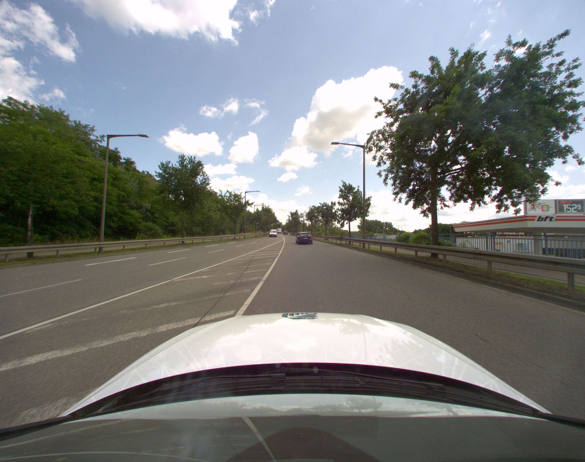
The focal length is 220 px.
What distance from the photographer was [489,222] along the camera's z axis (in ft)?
60.9

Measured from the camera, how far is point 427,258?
977 centimetres

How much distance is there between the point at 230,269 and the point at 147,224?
78.7ft

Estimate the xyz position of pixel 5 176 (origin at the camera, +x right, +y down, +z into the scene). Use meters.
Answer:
(-14.36, -2.60, 10.78)

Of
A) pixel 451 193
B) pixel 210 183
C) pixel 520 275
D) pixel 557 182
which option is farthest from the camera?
pixel 210 183

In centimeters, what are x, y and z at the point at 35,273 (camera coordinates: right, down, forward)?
(-1040, 173, 873)

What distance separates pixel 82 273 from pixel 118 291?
193 inches

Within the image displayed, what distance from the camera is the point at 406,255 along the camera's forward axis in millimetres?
12075

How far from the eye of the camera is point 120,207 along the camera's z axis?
88.1 feet

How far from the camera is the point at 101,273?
8691mm

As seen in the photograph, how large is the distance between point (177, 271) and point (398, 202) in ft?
39.1

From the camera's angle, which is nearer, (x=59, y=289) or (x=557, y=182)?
(x=59, y=289)

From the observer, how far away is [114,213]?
24.8 m

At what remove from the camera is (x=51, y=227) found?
18542 mm

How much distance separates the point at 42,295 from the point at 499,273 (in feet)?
42.0

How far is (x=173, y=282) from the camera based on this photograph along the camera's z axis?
22.3 feet

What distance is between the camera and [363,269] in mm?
8695

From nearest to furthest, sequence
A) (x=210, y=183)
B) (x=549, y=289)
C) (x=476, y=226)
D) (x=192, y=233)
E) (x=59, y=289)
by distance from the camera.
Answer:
(x=549, y=289), (x=59, y=289), (x=476, y=226), (x=210, y=183), (x=192, y=233)

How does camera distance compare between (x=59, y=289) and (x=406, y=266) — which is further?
(x=406, y=266)

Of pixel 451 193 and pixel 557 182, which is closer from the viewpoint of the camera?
pixel 557 182

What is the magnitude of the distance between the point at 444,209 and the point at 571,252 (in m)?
4.87

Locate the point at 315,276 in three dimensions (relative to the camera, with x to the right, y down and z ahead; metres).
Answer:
(0.66, 1.59, 7.50)

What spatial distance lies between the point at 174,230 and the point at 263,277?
30.9 m
